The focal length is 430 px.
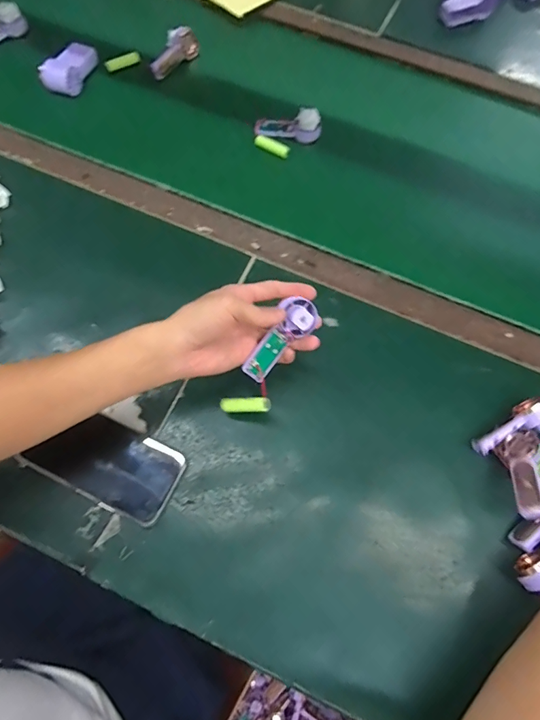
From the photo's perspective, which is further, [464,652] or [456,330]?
[456,330]

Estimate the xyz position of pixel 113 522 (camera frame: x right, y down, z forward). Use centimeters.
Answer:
(-15.6, 16.3, 42.7)

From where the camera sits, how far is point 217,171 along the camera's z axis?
67.6 cm

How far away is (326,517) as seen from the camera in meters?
0.442

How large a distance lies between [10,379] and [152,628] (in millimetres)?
346

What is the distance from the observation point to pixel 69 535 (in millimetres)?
421

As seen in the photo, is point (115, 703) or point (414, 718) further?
point (115, 703)

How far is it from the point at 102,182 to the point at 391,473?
0.532 meters

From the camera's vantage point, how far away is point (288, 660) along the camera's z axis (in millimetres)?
391

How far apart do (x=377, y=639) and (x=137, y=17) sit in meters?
0.934

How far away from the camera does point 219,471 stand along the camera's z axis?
17.77 inches

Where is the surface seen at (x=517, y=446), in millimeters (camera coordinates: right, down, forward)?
(257, 89, 442)

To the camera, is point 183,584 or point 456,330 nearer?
point 183,584

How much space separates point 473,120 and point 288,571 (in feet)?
2.341

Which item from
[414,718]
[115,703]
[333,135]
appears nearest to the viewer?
[414,718]

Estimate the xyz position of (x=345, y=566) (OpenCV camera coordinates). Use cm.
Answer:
(7.6, 20.6, 42.5)

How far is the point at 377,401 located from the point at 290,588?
0.684 feet

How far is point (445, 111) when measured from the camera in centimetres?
68.5

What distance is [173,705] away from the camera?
476 mm

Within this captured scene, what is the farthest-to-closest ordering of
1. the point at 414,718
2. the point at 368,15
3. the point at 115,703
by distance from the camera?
the point at 368,15
the point at 115,703
the point at 414,718

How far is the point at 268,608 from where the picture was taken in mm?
409

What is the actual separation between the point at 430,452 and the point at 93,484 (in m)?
0.353

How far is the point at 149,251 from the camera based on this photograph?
0.556 meters
